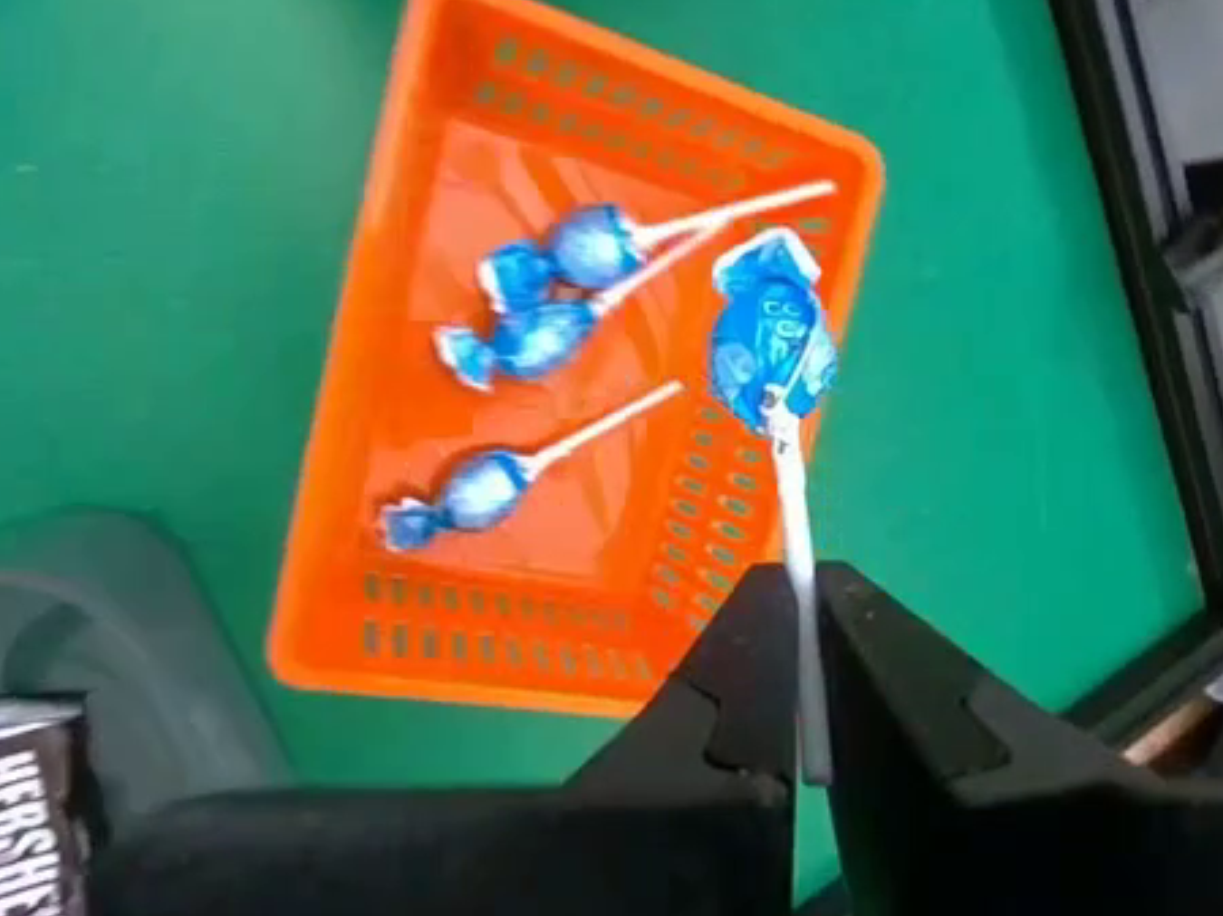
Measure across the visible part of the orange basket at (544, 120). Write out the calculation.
True size ~ 15.1 cm
Edges: (507, 704), (653, 52)
Apparent size = sqrt((653 - 507)**2 + (704 - 52)**2) = 668 px
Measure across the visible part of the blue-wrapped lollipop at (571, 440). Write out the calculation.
True size ~ 9.3 cm
Edges: (390, 545), (675, 381)
Apparent size = sqrt((675 - 390)**2 + (545 - 381)**2) = 329 px
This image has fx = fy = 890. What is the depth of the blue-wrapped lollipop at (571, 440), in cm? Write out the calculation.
Depth = focal length * true size / apparent size = 890 * 9.3 / 329 = 25.2 cm
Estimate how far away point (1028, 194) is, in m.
0.31
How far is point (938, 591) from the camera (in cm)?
32.1
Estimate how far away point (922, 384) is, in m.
0.30
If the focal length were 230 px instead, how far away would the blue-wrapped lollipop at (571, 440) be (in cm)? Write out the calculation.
Depth = focal length * true size / apparent size = 230 * 9.3 / 329 = 6.5 cm
